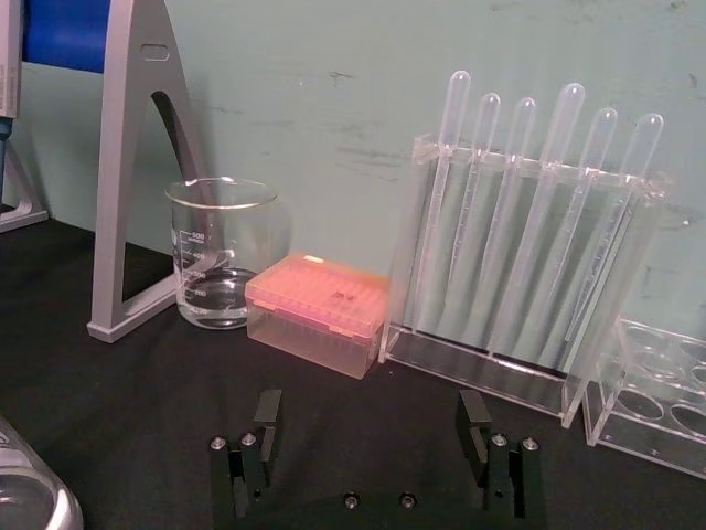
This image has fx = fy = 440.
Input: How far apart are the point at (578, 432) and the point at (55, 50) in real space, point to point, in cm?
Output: Approx. 49.3 centimeters
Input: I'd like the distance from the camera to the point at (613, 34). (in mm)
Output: Approx. 284 millimeters
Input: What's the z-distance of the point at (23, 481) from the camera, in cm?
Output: Approx. 20.0 centimeters
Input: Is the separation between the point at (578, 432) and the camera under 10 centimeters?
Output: No
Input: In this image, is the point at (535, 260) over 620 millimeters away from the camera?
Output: No
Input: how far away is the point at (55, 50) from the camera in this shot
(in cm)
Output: Approx. 33.4 centimeters
